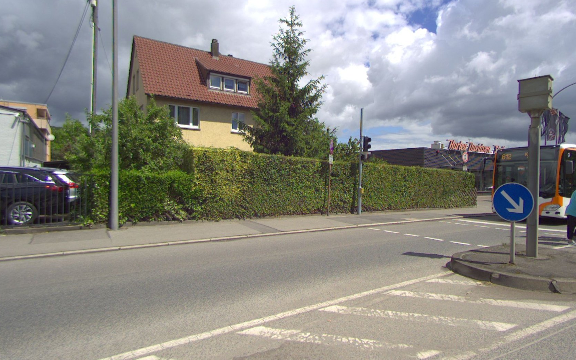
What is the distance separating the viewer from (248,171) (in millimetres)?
11266

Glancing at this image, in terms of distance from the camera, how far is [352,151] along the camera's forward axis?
27893mm

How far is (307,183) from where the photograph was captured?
41.9 feet

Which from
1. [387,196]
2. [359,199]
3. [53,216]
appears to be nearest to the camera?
[53,216]

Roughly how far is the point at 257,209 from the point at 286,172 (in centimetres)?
176

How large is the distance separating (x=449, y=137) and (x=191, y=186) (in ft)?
94.6

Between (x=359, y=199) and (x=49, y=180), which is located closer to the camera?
(x=49, y=180)

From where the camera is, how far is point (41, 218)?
31.1ft

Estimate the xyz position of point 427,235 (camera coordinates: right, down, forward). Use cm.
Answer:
(367, 142, 892)

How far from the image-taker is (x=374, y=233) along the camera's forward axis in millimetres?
9139

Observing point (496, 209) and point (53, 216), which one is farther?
point (53, 216)

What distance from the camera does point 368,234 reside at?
359 inches

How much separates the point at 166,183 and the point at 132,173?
0.94 metres

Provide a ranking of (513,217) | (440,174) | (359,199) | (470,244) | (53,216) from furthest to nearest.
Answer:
(440,174) > (359,199) > (53,216) > (470,244) > (513,217)

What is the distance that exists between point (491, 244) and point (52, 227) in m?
10.0

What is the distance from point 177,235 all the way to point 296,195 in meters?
5.17

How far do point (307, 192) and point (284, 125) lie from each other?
3.98 m

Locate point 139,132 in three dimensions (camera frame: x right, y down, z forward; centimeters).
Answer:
(-402, -124, 915)

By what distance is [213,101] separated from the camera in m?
23.7

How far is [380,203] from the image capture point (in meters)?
15.2

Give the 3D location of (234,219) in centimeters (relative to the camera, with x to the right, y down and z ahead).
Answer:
(-170, 121, 1081)

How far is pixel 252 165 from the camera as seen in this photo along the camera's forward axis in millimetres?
11284

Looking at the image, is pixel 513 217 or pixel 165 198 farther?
pixel 165 198
